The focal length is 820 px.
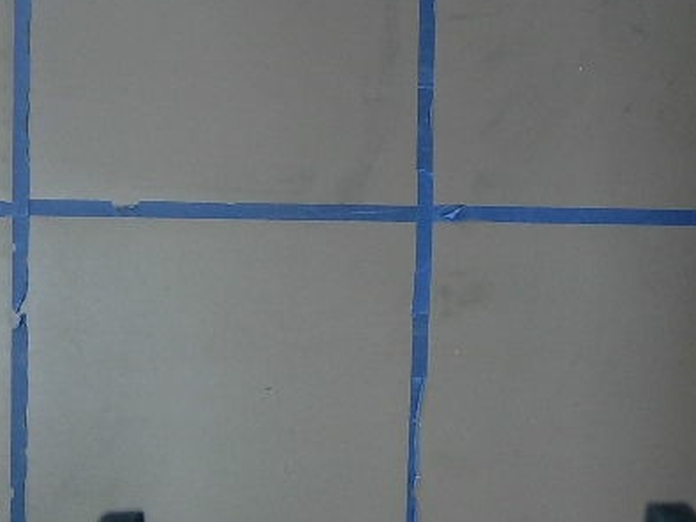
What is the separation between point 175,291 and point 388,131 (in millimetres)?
162

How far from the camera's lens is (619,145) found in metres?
0.504

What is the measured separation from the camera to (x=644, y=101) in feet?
1.649

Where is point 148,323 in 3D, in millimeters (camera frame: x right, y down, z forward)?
(-121, 38, 495)

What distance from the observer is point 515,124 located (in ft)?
1.639

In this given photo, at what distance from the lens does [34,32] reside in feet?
1.571

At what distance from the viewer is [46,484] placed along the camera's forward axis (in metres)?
0.498

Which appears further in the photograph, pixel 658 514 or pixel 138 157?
pixel 138 157

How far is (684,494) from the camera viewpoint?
0.522 m

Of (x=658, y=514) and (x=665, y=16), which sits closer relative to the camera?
(x=658, y=514)

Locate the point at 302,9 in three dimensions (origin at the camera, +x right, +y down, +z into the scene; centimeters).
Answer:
(-2.8, -15.1, 48.7)

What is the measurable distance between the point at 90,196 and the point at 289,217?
0.120m

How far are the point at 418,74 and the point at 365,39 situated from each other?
1.51 inches

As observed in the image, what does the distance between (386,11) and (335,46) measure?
0.123 ft

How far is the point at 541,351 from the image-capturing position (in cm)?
51.1

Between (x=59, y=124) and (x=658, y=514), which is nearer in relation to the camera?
(x=658, y=514)

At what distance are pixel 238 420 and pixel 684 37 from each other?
36.0 cm

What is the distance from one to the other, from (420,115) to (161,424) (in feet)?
0.805

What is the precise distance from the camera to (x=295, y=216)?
0.496 m

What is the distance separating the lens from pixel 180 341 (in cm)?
49.8

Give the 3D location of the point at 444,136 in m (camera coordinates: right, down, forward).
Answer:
(0.059, -0.076, 0.498)
